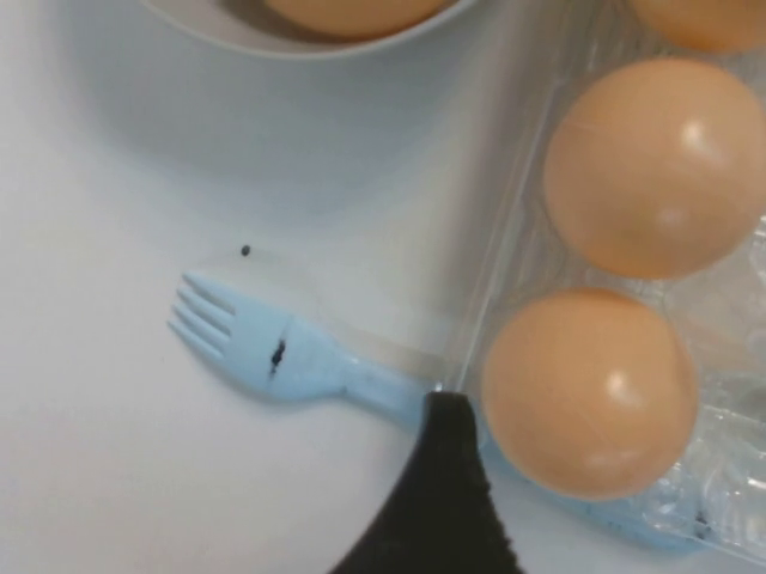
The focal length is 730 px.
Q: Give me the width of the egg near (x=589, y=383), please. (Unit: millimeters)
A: 44 millimetres.
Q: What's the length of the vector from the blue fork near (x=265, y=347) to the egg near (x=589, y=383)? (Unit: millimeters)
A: 98 millimetres.
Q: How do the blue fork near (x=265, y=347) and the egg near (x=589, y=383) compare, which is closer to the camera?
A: The egg.
